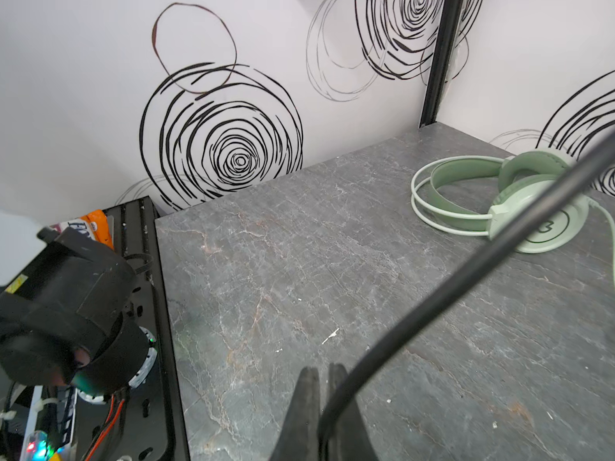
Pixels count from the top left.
How far off is the surface at (594, 413) from whoever took this picture in cm?
22.3 centimetres.
camera to the surface at (364, 414) distance pls
(Unit: cm)
24.0 centimetres.
Please determine how far apart the surface at (183, 375) and the surface at (295, 99) are. (Unit: cm)
48.5 centimetres.
Is the surface at (150, 111) more remote from the camera than the surface at (183, 375)?
Yep.
Find the depth of the surface at (341, 404). (Unit: cm)
6.6 centimetres.
Kindly provide the distance between the surface at (150, 111) and the surface at (307, 338). (Unit: cm)
42.0 centimetres.
The surface at (307, 338) closer than the surface at (295, 99)?
Yep.
